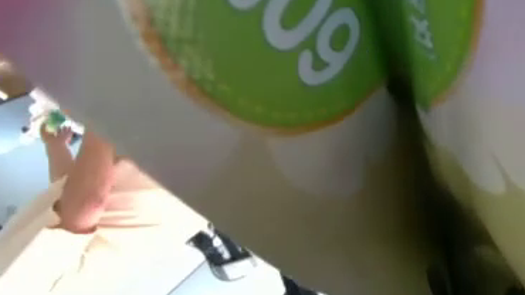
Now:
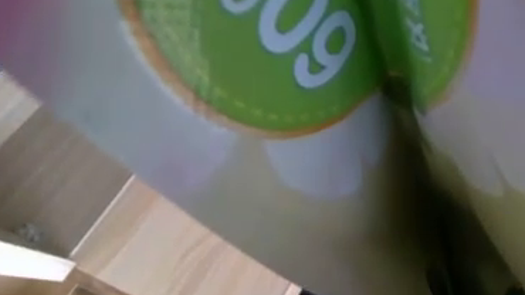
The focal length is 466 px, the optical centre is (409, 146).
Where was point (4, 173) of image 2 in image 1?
out of view
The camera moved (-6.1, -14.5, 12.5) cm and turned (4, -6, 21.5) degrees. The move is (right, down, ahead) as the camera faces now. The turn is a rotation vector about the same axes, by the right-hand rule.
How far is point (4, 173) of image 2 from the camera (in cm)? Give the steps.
Same point in image 1: out of view, so can't triangulate
Estimated depth ~ 55.4 cm
